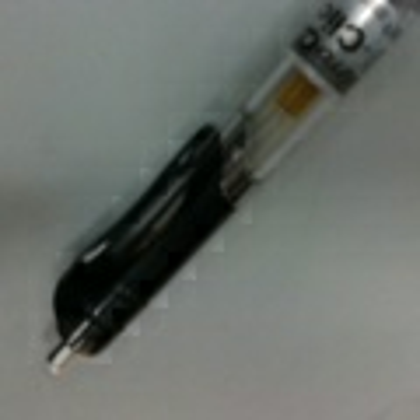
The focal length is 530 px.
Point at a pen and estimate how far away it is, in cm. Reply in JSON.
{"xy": [117, 278], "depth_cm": 10.0}
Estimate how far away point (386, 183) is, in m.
0.102
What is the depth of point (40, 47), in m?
0.094
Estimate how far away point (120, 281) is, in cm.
10.0
